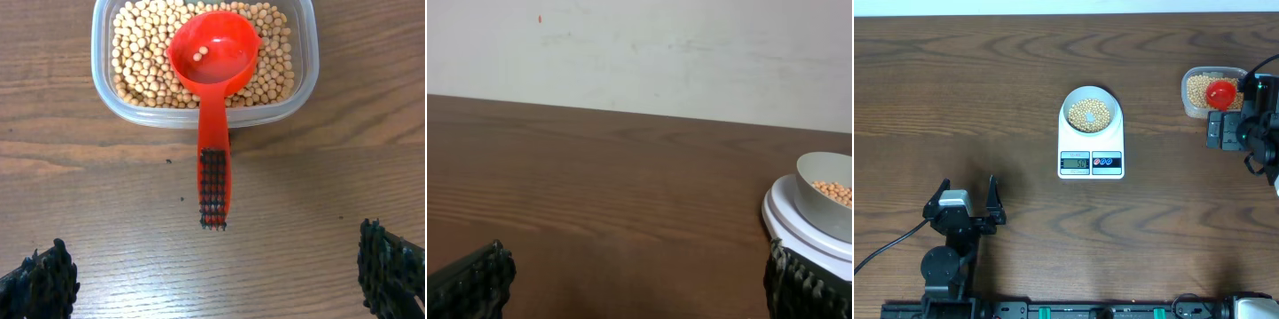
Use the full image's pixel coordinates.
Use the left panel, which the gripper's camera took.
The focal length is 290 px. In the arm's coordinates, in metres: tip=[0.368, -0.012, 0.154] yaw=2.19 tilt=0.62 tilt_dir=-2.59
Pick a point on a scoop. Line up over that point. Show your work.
Scoop: at (213, 49)
Where the gripper would land: (198, 231)
Offset right in the image ≈ 0.009 m
Offset up in the image ≈ 0.146 m
Image right, in the arm's axes = (cos(yaw), sin(yaw)) = (cos(2.19), sin(2.19)) = (-0.580, 0.814)
Image up, in the arm's axes = (-sin(yaw), cos(yaw)) = (-0.814, -0.580)
Move = offset right · image right + offset up · image up = 0.009 · (-0.580, 0.814) + 0.146 · (-0.814, -0.580) = (-0.124, -0.077) m
Target = tip + move = (0.368, -0.012) + (-0.124, -0.077) = (0.244, -0.089) m
Length of the move = √((-0.124)² + (-0.077)²) = 0.146 m
Lined up to begin with (within 0.02 m)? 0.146 ≥ 0.02, so no
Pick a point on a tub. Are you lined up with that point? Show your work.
Tub: at (307, 84)
Where the gripper would land: (198, 231)
Offset right in the image ≈ 0.073 m
Offset up in the image ≈ 0.105 m
Image right, in the arm's axes = (cos(yaw), sin(yaw)) = (cos(2.19), sin(2.19)) = (-0.580, 0.814)
Image up, in the arm's axes = (-sin(yaw), cos(yaw)) = (-0.814, -0.580)
Move = offset right · image right + offset up · image up = 0.073 · (-0.580, 0.814) + 0.105 · (-0.814, -0.580) = (-0.128, -0.001) m
Target = tip + move = (0.368, -0.012) + (-0.128, -0.001) = (0.240, -0.013) m
Length of the move = √((-0.128)² + (-0.001)²) = 0.128 m
Lined up (within 0.02 m)? 0.128 ≥ 0.02, so no
